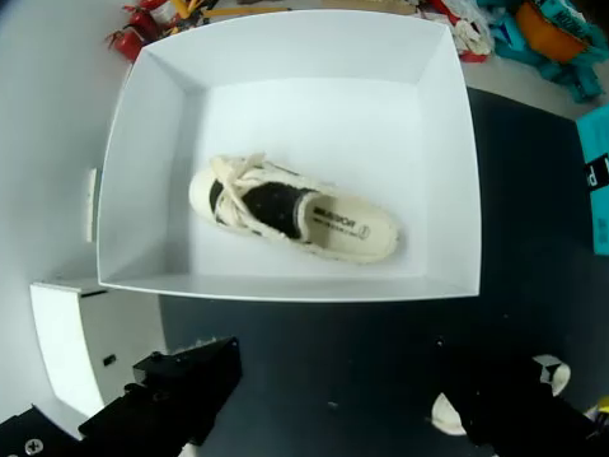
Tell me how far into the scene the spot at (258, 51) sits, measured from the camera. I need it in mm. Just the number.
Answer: 299
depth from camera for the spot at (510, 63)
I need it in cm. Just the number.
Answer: 100.1
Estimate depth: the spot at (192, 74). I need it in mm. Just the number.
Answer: 335
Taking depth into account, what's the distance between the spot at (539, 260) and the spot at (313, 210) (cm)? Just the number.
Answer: 36.9
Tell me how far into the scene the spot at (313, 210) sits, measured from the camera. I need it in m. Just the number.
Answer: 0.318
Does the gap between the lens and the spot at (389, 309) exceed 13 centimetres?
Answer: Yes
